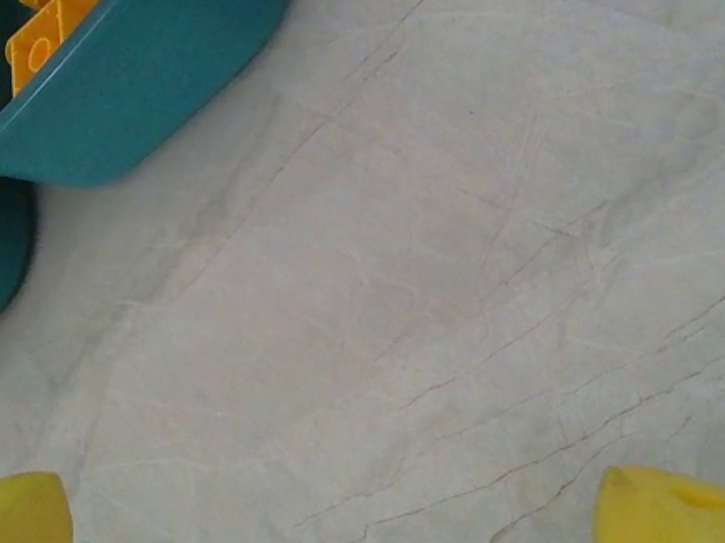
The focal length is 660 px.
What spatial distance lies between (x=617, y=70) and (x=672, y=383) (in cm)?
7.5

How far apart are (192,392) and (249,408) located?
2.6cm

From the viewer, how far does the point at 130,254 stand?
250mm

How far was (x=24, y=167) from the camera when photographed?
8.57 inches

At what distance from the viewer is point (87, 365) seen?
0.254 m

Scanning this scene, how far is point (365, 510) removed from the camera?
0.180m

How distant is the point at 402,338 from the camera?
7.18 inches

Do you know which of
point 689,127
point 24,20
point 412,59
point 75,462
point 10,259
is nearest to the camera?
point 689,127

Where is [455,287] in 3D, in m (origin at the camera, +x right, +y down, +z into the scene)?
(0.025, 0.004, 0.176)

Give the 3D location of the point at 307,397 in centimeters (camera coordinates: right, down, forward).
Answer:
(-1.7, 3.8, 19.6)

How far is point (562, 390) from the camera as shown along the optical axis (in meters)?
0.158

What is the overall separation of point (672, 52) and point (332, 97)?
0.319ft

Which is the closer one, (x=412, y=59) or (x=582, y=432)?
(x=582, y=432)

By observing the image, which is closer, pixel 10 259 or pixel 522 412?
pixel 522 412

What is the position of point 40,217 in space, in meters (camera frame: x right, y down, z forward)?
(-0.146, -0.025, 0.288)

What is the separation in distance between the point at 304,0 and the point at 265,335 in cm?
11.4

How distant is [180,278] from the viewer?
23.3 centimetres

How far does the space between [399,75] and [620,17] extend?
6.2 centimetres

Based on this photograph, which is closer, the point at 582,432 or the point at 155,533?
the point at 582,432

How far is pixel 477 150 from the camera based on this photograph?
178 mm

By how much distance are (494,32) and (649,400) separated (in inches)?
4.06

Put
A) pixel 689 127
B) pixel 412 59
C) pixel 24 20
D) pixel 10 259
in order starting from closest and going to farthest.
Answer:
pixel 689 127 → pixel 412 59 → pixel 10 259 → pixel 24 20

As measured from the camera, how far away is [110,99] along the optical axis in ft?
0.664
